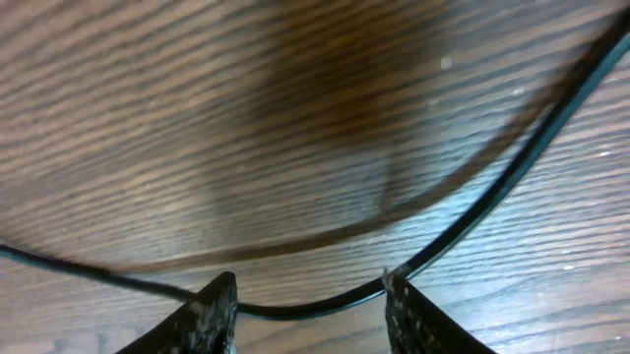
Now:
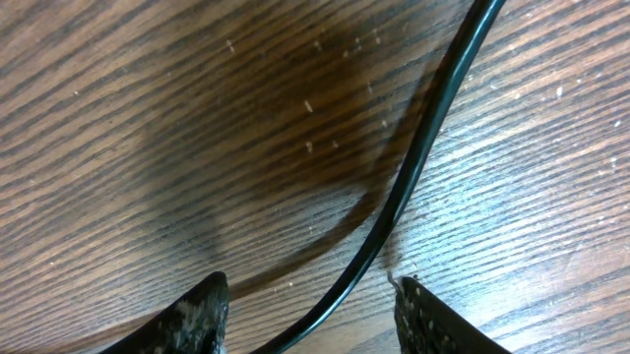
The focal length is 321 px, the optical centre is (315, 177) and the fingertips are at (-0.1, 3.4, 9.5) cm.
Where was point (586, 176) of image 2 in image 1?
out of view
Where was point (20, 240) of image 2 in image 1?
[125, 160]
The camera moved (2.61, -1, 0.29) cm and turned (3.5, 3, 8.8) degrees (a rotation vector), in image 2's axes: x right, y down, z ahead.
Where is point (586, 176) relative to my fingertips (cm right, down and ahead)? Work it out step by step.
Same point in image 1: out of view, so can't triangulate
Depth ≈ 8.5 cm
Right of the camera = (x - centre x) · depth / focal length = (586 - 315) · 8.5 / 321 = 7.2 cm
Down from the camera = (y - centre y) · depth / focal length = (176 - 177) · 8.5 / 321 = 0.0 cm
From the fingertips = (right, down, depth) - fingertips = (7.2, 0.0, 8.5) - (-0.1, 3.4, 9.5) = (7.3, -3.4, -1.0) cm
Between the fingers? no
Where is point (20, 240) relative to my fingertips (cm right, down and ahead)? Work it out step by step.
Same point in image 1: (125, 160)
Lens distortion: small
Corrected for the turn = (125, 160) rotated by (-3.5, -3, -8.8) degrees = (102, 211)
Parallax in x = 102 - 20 = 82 px
Pixels from centre = 102 - 315 = -213 px
Depth = (focal length · move right - pixels from centre · move ahead) / parallax = (321 · 2.61 - (-213) · 0.29) / 82 = (837.81 - (-61.77)) / 82 = 899.58 / 82 = 11.0 cm
Right of the camera ≈ -10.3 cm
Down from the camera ≈ 2.2 cm
From the fingertips = (right, down, depth) - fingertips = (-10.3, 2.2, 11.0) - (-0.1, 3.4, 9.5) = (-10.2, -1.2, 1.5) cm
Between the fingers? no
